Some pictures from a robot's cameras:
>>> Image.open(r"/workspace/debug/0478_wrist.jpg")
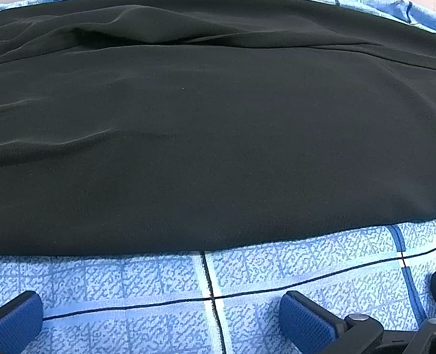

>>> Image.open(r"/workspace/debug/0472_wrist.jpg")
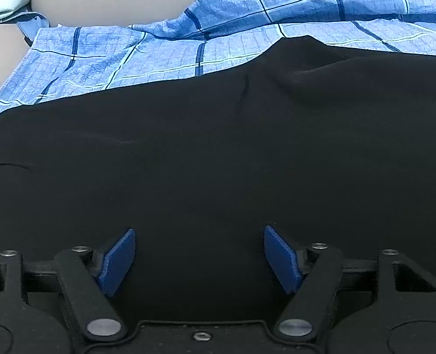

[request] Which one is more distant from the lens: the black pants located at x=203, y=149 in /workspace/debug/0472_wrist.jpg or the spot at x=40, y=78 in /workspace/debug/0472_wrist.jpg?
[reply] The spot at x=40, y=78 in /workspace/debug/0472_wrist.jpg is farther.
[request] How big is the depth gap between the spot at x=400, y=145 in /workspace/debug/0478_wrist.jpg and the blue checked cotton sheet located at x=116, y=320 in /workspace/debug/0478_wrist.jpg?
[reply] The spot at x=400, y=145 in /workspace/debug/0478_wrist.jpg is 0.087 meters farther back.
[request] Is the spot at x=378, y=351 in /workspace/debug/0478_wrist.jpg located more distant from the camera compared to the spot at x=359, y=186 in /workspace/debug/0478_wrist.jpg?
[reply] No
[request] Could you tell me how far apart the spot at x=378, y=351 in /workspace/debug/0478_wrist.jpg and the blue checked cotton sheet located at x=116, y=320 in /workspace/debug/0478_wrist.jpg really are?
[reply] 0.105 meters
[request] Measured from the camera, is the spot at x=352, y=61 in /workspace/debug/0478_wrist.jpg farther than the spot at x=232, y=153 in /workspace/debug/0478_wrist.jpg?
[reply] Yes
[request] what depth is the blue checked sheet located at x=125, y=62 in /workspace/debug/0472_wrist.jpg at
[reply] Approximately 0.397 meters.
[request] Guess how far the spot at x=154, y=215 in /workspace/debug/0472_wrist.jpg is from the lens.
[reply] The depth is 0.174 meters.
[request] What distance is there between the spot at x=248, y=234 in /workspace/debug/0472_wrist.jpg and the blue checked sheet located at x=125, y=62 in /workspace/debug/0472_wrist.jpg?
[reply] roughly 0.327 meters
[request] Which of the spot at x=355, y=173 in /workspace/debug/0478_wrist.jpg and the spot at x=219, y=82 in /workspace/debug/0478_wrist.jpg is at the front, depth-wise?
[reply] The spot at x=355, y=173 in /workspace/debug/0478_wrist.jpg is closer.
